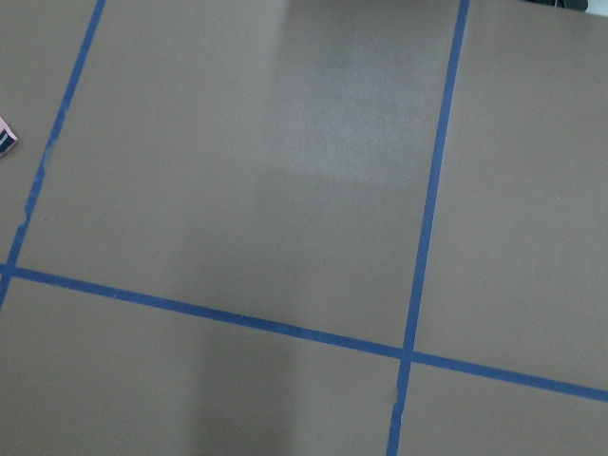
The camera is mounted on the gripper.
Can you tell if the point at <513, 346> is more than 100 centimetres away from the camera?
nope

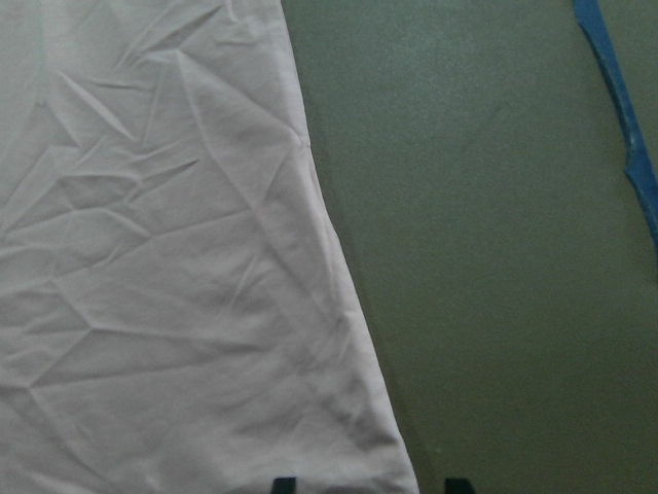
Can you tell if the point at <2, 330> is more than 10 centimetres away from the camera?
yep

